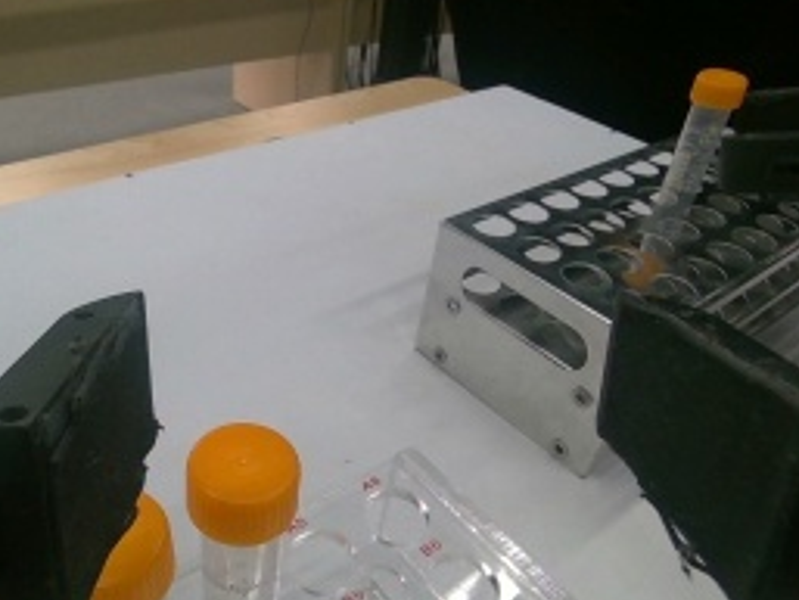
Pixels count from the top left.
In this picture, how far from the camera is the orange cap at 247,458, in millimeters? 122 mm
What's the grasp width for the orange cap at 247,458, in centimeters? 1.9 cm
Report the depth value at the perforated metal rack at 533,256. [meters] 0.279 m
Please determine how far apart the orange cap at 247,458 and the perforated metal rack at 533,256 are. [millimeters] 196 mm
